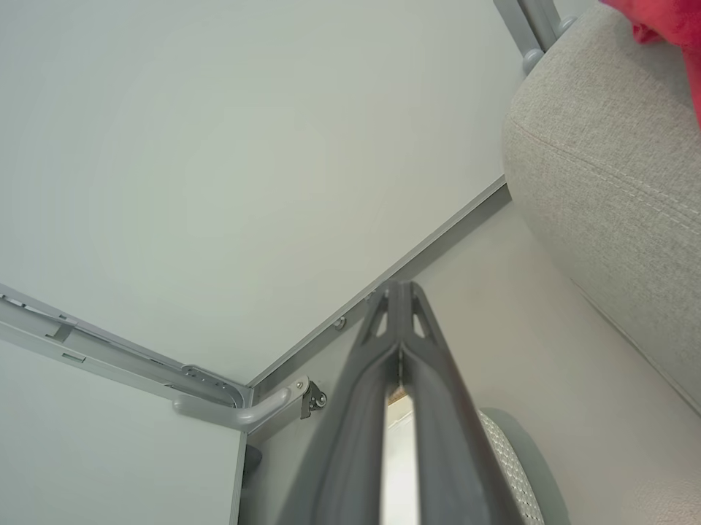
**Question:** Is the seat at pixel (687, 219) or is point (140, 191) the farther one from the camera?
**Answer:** point (140, 191)

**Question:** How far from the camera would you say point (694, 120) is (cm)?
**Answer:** ~16.9cm

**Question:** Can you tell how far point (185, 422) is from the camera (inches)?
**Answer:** ~29.5in

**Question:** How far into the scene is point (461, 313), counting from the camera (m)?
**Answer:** ~0.653m

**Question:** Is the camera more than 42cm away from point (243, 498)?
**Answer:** yep

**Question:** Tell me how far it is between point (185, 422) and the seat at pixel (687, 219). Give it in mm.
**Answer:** ~845mm

